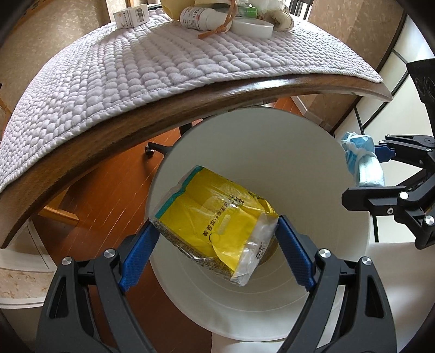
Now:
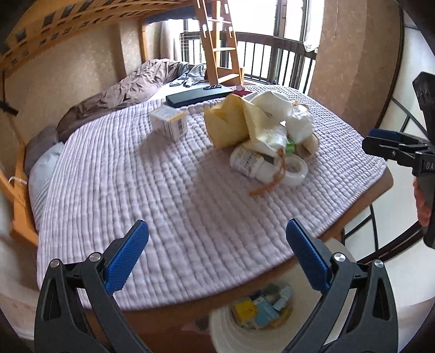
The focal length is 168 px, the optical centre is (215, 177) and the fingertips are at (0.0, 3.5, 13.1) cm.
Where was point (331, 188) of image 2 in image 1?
[309, 52]
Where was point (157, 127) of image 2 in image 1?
[119, 23]
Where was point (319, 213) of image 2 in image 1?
[292, 58]
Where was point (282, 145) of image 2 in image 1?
out of view
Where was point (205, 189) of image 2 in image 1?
[149, 41]
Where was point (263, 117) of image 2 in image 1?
out of view
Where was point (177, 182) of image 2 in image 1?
[124, 44]
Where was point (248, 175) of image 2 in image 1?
[199, 25]
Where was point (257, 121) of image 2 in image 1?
out of view
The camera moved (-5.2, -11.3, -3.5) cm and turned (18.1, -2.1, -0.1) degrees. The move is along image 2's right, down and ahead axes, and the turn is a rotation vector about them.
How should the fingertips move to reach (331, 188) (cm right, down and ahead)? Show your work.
In image 1: (309, 52)
Lens distortion: too large to triangulate
Depth ≈ 19.8 cm
Right of the camera ≈ 16.5 cm
Down from the camera ≈ 1.6 cm
Offset = (right, down, depth) - fingertips = (16.5, 1.6, 19.8) - (0.0, 3.5, 13.1) = (16.5, -1.9, 6.7) cm
Would closing now pinch that exact spot? no
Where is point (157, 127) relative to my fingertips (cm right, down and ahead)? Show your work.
In image 1: (119, 23)
Lens distortion: too large to triangulate
Depth ≈ 26.0 cm
Right of the camera ≈ -9.8 cm
Down from the camera ≈ -8.5 cm
Offset = (right, down, depth) - fingertips = (-9.8, -8.5, 26.0) - (0.0, 3.5, 13.1) = (-9.8, -12.0, 12.9) cm
Would closing now pinch that exact spot? no
